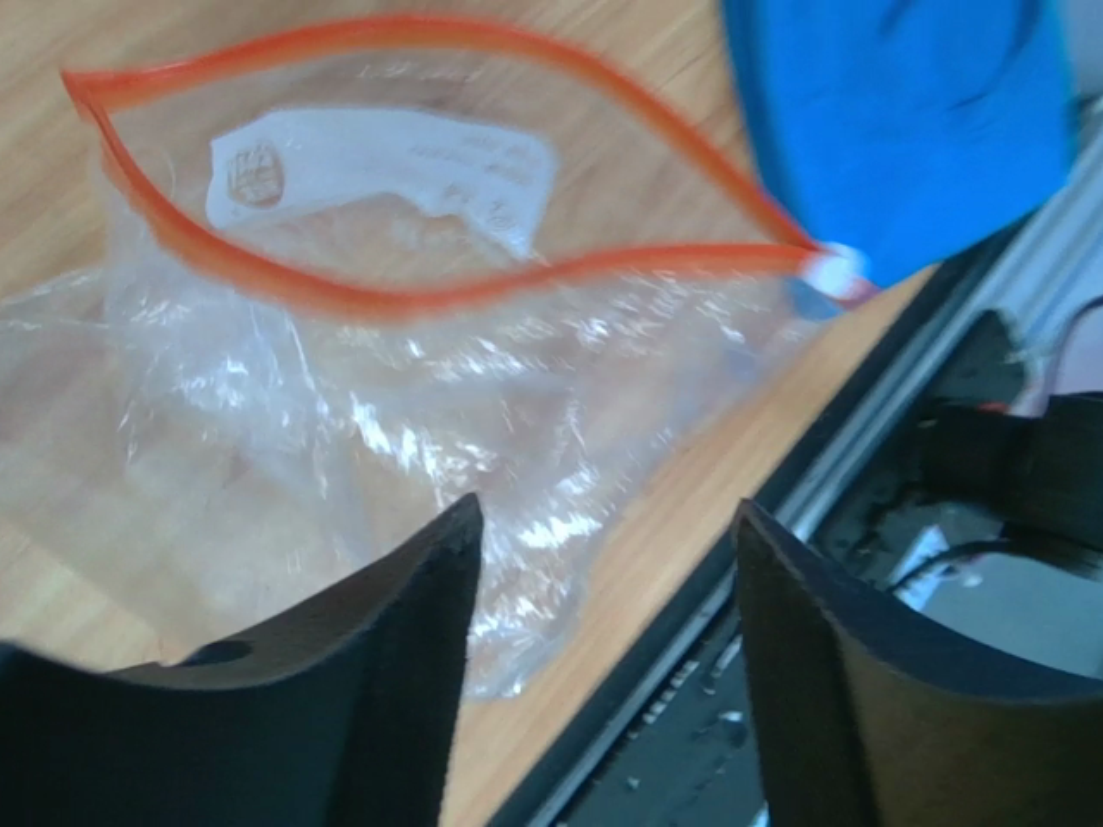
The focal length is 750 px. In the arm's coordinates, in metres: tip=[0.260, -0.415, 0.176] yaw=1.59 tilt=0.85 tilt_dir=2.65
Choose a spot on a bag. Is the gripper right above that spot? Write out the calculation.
Bag: pixel (440, 292)
Where the gripper would land: (397, 400)
Error right in the picture ~ 0.019 m
Error up in the picture ~ 0.045 m
Picture right, in the arm's axes = (cos(yaw), sin(yaw)) = (cos(1.59), sin(1.59)) = (-0.019, 1.000)
Picture up, in the arm's axes = (-sin(yaw), cos(yaw)) = (-1.000, -0.019)
Move = error right * picture right + error up * picture up = 0.019 * (-0.019, 1.000) + 0.045 * (-1.000, -0.019) = (-0.045, 0.018) m
Target = tip + move = (0.260, -0.415) + (-0.045, 0.018) = (0.215, -0.397) m
Distance to move = sqrt((-0.045)**2 + 0.018**2) = 0.048 m
Lined up (within 0.02 m)? 0.048 >= 0.02, so no
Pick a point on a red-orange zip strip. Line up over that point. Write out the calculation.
Red-orange zip strip: pixel (109, 93)
Where the gripper would land: (397, 400)
Error right in the picture ~ -0.090 m
Error up in the picture ~ 0.106 m
Picture right, in the arm's axes = (cos(yaw), sin(yaw)) = (cos(1.59), sin(1.59)) = (-0.019, 1.000)
Picture up, in the arm's axes = (-sin(yaw), cos(yaw)) = (-1.000, -0.019)
Move = error right * picture right + error up * picture up = -0.090 * (-0.019, 1.000) + 0.106 * (-1.000, -0.019) = (-0.104, -0.092) m
Target = tip + move = (0.260, -0.415) + (-0.104, -0.092) = (0.156, -0.507) m
Distance to move = sqrt((-0.104)**2 + (-0.092)**2) = 0.139 m
Already lined up (within 0.02 m)? 0.139 >= 0.02, so no
